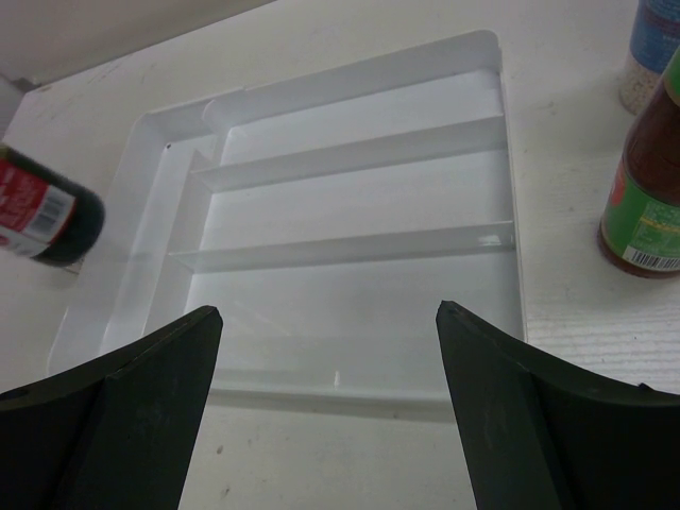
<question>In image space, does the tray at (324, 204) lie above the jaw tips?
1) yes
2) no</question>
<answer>1</answer>
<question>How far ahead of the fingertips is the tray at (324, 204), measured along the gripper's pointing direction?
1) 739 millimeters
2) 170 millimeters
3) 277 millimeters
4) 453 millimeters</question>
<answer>2</answer>
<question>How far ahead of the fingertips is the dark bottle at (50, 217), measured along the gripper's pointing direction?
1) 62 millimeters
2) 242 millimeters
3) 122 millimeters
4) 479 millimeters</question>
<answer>3</answer>
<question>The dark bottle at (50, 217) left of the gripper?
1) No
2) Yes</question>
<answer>2</answer>
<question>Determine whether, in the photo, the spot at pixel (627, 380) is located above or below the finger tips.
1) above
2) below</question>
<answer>2</answer>
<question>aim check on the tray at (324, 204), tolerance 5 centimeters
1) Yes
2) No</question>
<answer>2</answer>
